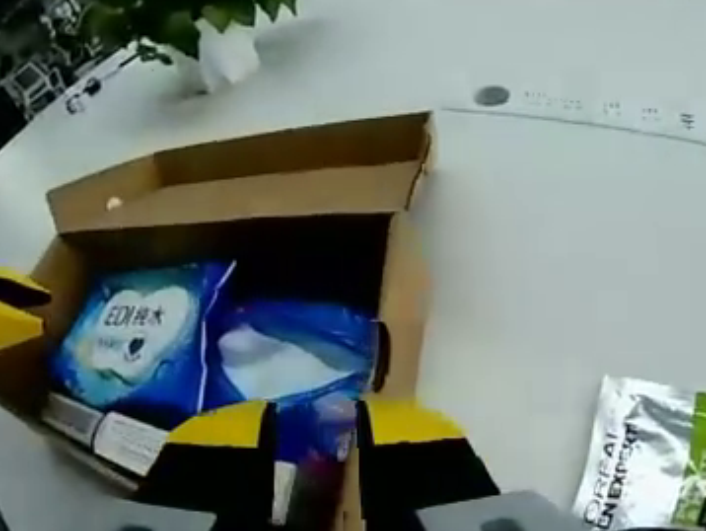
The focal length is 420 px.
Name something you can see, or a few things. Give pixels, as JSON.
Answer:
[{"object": "open shoe box", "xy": [273, 198]}, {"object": "silver-green pouch", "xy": [697, 488]}]

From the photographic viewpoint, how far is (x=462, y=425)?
21.2 centimetres

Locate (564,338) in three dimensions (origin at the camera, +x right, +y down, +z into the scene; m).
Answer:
(0.127, 0.046, 0.223)

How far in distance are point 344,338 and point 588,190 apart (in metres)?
0.222

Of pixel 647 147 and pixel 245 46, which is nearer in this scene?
pixel 647 147

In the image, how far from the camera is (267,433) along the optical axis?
0.302 ft

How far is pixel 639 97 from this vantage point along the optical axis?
0.329 meters

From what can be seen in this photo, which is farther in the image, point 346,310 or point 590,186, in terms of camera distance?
point 590,186

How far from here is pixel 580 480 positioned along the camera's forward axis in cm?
17.0

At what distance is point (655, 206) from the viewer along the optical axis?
253 millimetres

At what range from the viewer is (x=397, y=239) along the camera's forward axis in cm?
18.4

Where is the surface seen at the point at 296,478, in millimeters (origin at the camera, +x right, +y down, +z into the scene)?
(-21, 89, 156)

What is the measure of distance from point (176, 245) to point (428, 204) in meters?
0.193

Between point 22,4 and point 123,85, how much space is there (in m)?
5.901

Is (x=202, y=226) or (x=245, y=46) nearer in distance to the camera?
(x=202, y=226)

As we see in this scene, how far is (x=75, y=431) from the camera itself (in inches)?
8.99

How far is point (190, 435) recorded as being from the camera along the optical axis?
0.086m

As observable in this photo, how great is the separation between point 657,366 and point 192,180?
435mm
